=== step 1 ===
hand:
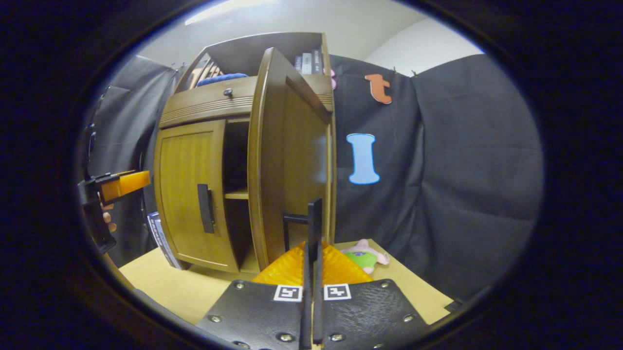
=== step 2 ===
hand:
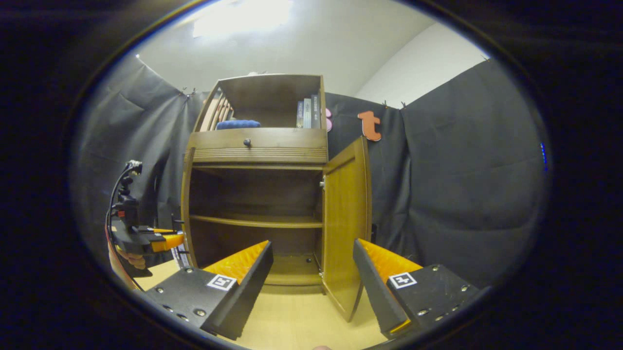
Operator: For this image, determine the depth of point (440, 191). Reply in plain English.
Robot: Relative to the camera, point (440, 191) sits at a depth of 72.7 cm.
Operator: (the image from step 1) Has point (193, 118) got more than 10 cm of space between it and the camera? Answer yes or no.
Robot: Yes
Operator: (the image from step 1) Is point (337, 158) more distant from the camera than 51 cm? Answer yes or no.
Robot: Yes
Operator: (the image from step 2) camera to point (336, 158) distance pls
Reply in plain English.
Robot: From where the picture was taken, point (336, 158) is about 40.7 cm away.
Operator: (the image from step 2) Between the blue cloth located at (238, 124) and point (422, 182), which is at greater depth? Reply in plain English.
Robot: From the camera's viewpoint, the farther of the blue cloth located at (238, 124) and point (422, 182) is point (422, 182).
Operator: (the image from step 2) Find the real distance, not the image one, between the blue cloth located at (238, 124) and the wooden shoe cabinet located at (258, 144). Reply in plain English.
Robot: Measured point to point, the blue cloth located at (238, 124) and the wooden shoe cabinet located at (258, 144) are 15.3 cm apart.
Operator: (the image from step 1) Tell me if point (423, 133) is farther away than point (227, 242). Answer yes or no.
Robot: Yes
